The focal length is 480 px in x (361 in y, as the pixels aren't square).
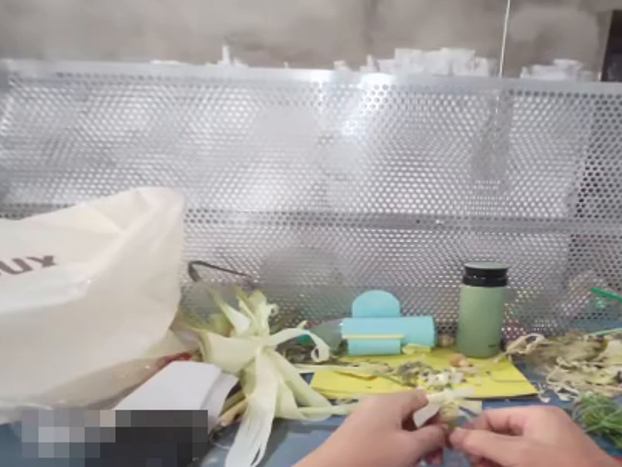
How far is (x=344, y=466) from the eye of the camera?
0.25 meters

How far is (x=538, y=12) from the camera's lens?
7.209 feet

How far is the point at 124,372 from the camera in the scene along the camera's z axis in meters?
0.55

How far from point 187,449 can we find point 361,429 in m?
0.22

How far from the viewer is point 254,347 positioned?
534mm

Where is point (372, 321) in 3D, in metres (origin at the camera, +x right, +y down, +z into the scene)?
(0.091, 0.175, 0.724)

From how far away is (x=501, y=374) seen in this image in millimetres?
583

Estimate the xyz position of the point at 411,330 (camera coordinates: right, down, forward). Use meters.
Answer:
(0.147, 0.188, 0.693)

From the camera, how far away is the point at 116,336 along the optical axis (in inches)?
20.35

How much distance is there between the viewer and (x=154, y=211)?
0.53 m

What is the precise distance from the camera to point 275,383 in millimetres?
482

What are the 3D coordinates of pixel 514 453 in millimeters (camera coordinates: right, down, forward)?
(122, 175, 245)

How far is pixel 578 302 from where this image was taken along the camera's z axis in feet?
2.91
